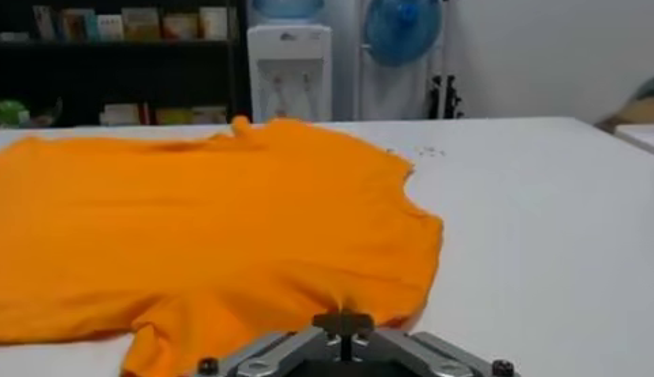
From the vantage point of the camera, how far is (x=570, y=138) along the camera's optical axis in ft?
2.13

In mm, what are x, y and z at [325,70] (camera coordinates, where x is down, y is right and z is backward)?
(-429, -7, -1650)

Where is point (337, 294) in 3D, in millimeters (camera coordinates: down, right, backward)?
(71, 7, -294)

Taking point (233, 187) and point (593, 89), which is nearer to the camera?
point (233, 187)

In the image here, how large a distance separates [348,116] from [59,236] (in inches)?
69.38

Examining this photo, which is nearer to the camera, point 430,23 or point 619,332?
point 619,332

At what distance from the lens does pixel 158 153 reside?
22.42 inches

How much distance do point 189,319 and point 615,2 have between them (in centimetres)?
229.5

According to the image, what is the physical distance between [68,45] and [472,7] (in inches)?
64.20

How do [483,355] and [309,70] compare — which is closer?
[483,355]

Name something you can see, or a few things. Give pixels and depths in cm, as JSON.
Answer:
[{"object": "T-shirt", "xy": [151, 234], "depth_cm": 38.6}]

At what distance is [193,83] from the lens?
199.3 centimetres

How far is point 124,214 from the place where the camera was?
0.42 meters

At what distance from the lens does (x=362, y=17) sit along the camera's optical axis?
1653 millimetres

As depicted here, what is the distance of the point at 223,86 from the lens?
2.00 metres

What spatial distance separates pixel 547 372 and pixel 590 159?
15.97 inches

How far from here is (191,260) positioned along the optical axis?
347 mm

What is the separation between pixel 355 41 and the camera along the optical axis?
5.456 feet
